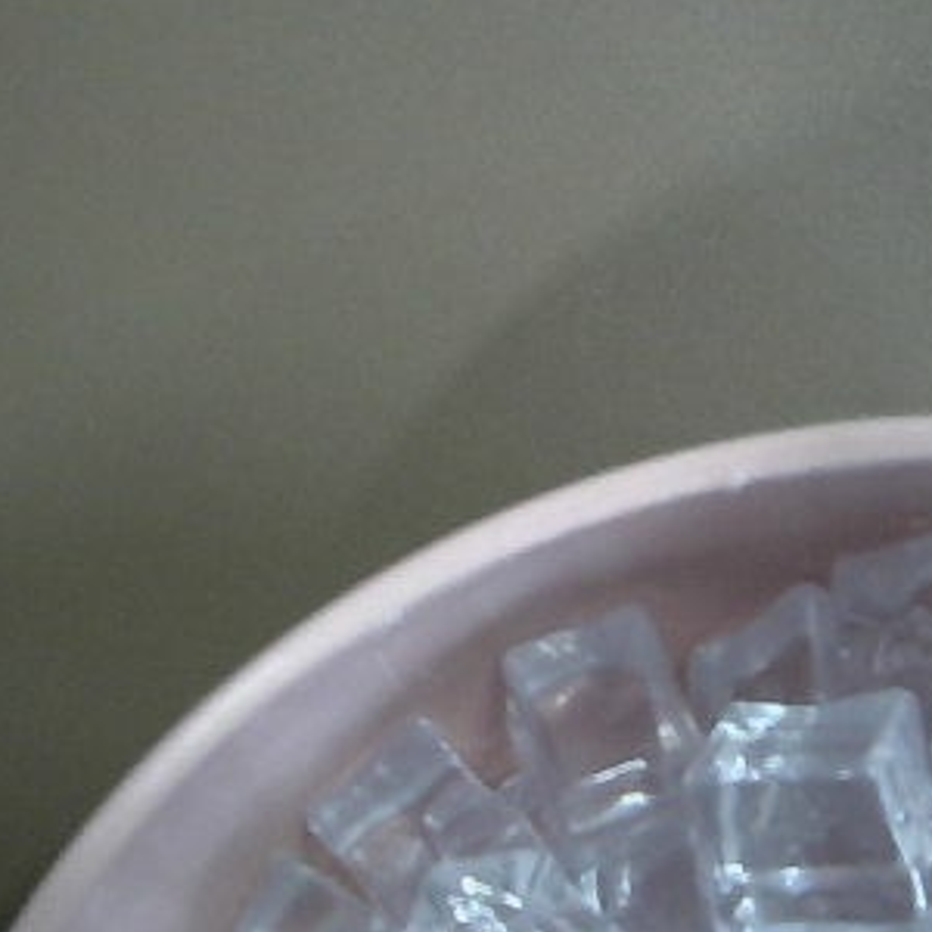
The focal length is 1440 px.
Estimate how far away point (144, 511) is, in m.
0.225
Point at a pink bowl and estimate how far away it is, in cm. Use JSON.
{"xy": [420, 598], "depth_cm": 12.3}
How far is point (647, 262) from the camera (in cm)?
21.5
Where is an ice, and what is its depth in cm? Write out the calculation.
Location: (855, 896)
Edges: (795, 706), (833, 920)
Apparent span = √((833 - 795)² + (920 - 706)²) = 217 px
True span ≈ 2.5 cm
Distance = focal length × true span / apparent span = 1440 × 2.5 / 217 = 16.6 cm
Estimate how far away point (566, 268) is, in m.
0.216
